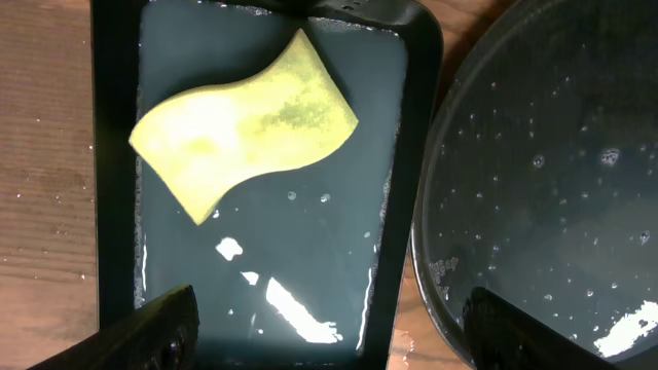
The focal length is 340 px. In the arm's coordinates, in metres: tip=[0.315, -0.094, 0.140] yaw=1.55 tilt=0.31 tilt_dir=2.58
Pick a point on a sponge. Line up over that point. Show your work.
Sponge: at (229, 133)
Going straight down, the gripper lands at: (297, 194)
Gap right in the picture ≈ -0.041 m
Gap up in the picture ≈ 0.043 m
Picture right, in the arm's axes = (cos(yaw), sin(yaw)) = (cos(1.55), sin(1.55)) = (0.021, 1.000)
Picture up, in the arm's axes = (-sin(yaw), cos(yaw)) = (-1.000, 0.021)
Move = gap right · picture right + gap up · picture up = -0.041 · (0.021, 1.000) + 0.043 · (-1.000, 0.021) = (-0.044, -0.040) m
Goal = tip + move = (0.315, -0.094) + (-0.044, -0.040) = (0.271, -0.134) m
Distance to move = √((-0.044)² + (-0.040)²) = 0.059 m
Already lined up (within 0.02 m)? 0.059 ≥ 0.02, so no
